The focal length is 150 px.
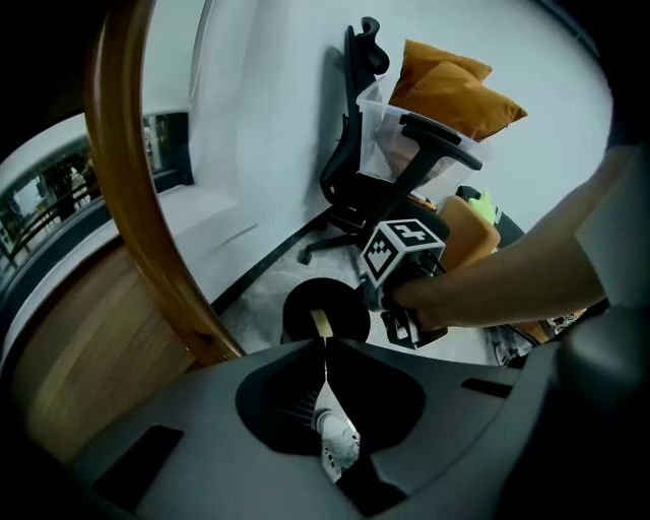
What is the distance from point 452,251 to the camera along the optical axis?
2.267 ft

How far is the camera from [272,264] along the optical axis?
0.749 metres

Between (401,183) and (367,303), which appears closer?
(367,303)

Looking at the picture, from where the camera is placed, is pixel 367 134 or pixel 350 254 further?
pixel 350 254

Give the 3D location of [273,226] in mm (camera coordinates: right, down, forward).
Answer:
(-208, -149, 606)

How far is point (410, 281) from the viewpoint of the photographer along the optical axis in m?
0.181

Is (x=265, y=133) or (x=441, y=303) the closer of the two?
(x=441, y=303)

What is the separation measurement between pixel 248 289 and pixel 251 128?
0.578 metres

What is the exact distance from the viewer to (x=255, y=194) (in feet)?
1.369

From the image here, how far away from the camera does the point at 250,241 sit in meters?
0.507

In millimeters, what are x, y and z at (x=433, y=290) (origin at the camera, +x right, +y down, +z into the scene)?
(124, 32, 152)

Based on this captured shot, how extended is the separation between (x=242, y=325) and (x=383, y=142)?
2.682 ft

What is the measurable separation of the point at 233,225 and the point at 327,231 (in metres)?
0.751

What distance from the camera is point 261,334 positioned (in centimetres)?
51.2

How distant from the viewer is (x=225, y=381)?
4.4 cm

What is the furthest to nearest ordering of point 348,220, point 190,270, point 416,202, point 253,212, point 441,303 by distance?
point 348,220 > point 416,202 > point 253,212 > point 190,270 > point 441,303

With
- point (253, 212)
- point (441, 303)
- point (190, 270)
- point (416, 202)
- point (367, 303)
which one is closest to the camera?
point (441, 303)

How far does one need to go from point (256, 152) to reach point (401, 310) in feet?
1.564

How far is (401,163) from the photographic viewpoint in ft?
1.523

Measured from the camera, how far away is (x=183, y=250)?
0.272 metres

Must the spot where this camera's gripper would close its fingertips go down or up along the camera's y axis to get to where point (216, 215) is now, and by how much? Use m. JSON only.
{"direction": "up", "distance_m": 0.170}

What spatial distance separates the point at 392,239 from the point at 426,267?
64 millimetres

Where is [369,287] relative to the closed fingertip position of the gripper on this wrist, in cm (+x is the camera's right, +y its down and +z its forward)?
(5.6, -1.8, 10.2)

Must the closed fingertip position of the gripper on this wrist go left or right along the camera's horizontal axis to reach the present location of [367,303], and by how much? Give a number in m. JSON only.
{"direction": "right", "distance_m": 0.053}

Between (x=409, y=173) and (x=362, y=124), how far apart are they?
0.727ft

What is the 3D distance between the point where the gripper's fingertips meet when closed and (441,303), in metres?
0.125

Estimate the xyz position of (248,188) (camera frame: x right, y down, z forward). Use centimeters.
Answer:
(-21.1, -20.8, 37.7)
